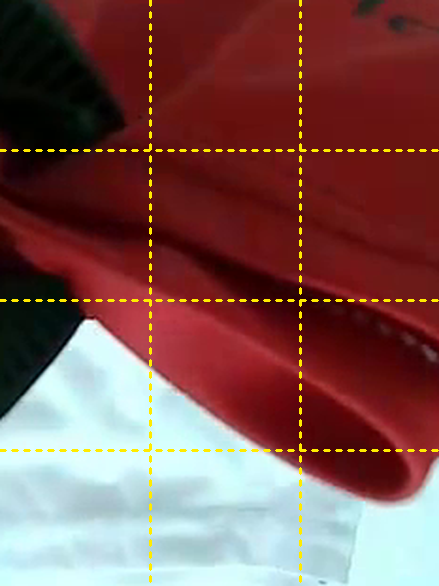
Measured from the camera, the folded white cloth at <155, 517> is 353 mm away.
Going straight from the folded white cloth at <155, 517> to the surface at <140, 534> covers 11 mm.
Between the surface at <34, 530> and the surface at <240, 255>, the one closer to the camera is the surface at <240, 255>.
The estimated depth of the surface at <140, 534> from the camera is 357 mm.
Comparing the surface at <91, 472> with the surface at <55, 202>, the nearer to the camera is the surface at <55, 202>.
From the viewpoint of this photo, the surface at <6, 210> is 111 mm away.
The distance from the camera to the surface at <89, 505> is 351 mm.
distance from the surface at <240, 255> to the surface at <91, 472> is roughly 256 mm
